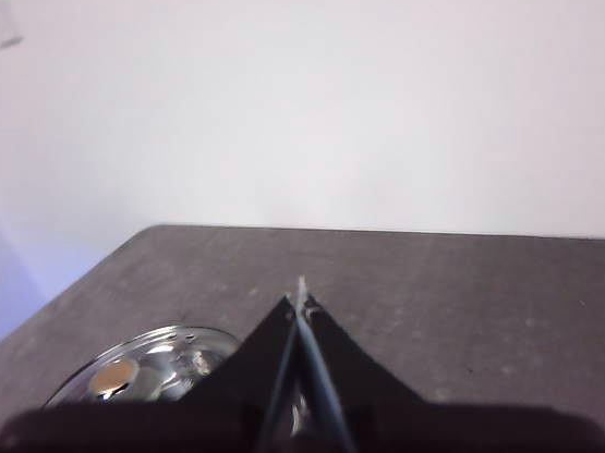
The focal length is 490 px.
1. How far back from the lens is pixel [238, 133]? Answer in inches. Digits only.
36.0
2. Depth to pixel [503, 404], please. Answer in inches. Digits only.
21.1
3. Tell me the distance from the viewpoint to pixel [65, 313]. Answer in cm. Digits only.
89.9
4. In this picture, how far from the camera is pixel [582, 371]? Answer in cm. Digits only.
54.4
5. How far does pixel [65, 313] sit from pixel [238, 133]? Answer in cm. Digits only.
45.4
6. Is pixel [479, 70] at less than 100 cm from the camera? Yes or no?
yes
